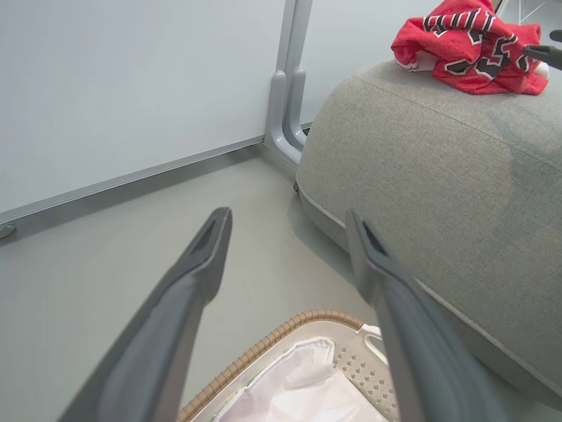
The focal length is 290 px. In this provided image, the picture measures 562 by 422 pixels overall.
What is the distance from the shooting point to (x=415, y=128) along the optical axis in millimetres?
334

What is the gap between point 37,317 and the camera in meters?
0.362

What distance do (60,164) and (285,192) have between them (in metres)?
0.412

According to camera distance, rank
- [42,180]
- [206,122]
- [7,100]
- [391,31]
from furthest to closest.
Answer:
[391,31], [206,122], [42,180], [7,100]

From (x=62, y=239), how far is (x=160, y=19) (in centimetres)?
37.1

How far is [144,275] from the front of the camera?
435mm

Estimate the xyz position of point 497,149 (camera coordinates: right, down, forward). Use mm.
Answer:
(227, -64, 294)

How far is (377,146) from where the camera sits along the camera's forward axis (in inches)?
14.19

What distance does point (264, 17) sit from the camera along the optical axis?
1.628 ft

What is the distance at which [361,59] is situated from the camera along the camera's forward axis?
2.484 feet

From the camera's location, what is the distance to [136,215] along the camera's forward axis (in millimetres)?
516

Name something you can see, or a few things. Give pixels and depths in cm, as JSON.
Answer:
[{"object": "metal post", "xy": [277, 100], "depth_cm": 61.8}, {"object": "jersey", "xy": [467, 50], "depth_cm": 30.9}, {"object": "seat", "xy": [491, 193], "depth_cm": 29.5}]

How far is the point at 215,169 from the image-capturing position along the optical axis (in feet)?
2.164

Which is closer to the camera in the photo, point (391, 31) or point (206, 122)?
point (206, 122)

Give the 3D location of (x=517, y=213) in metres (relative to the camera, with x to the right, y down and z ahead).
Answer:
(0.239, 0.003, 0.284)

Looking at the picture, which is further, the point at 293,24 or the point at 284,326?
the point at 293,24

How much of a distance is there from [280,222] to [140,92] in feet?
1.084

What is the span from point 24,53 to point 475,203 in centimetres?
53.3
